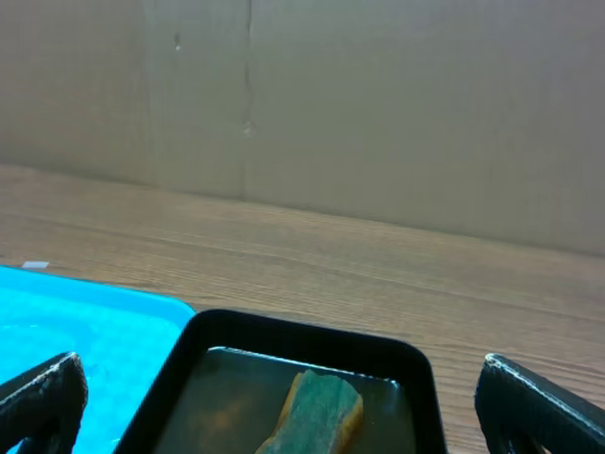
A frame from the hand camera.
true distance the spot at pixel [151, 231] to the spot at pixel [472, 260]:
425 mm.
true distance the spot at pixel [451, 95] to the spot at pixel [421, 245]:
204 mm.
true distance the spot at pixel [238, 389] to the spot at pixel [279, 366]:
40 mm.
camera depth of the spot at pixel [238, 389]:
309 mm.
